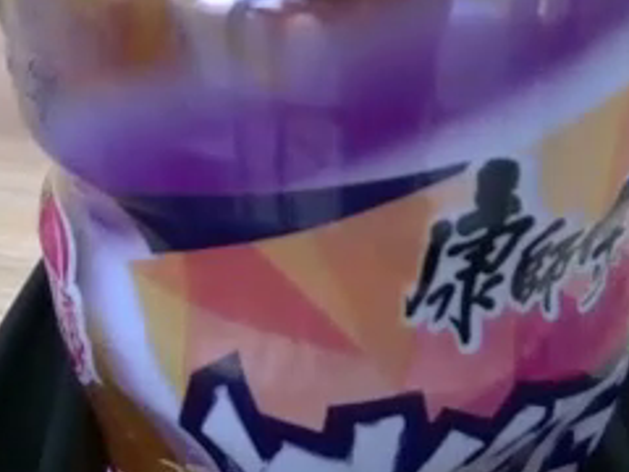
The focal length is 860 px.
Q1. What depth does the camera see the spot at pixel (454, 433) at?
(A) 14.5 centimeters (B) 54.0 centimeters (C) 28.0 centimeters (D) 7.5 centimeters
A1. D

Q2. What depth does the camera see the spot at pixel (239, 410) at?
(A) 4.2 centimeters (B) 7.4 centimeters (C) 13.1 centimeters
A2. B

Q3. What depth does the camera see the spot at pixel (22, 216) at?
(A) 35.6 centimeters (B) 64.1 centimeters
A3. A

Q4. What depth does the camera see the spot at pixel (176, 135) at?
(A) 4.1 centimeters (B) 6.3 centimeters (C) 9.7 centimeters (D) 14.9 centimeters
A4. B

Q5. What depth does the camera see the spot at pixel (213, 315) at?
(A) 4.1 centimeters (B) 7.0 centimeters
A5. B

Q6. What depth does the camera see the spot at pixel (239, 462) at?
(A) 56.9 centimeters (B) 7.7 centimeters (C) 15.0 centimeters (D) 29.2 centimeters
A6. B

